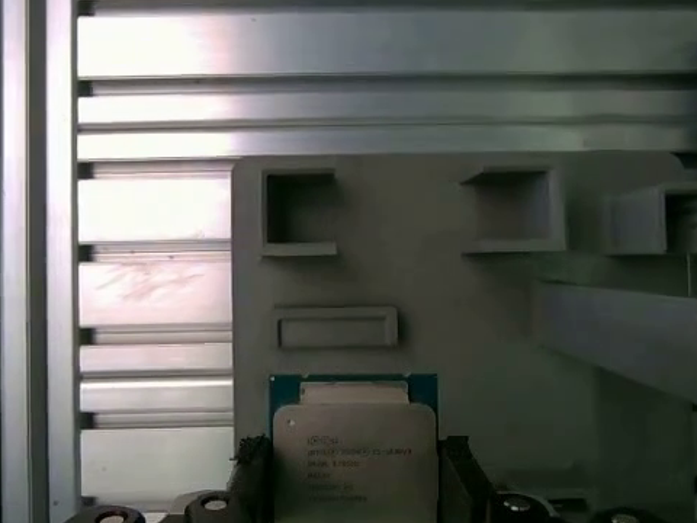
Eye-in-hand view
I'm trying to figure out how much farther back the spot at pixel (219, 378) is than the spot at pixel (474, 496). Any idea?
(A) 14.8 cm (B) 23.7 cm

A

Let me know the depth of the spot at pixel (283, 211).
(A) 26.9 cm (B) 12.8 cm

A

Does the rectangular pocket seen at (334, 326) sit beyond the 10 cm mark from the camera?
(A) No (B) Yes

B

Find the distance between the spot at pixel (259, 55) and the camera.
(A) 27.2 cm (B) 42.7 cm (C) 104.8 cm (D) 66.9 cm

A

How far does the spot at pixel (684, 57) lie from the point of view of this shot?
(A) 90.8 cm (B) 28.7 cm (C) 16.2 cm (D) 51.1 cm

B

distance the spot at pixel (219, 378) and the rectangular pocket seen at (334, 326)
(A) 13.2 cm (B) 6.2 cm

B

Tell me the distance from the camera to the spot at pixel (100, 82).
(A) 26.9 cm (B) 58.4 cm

A

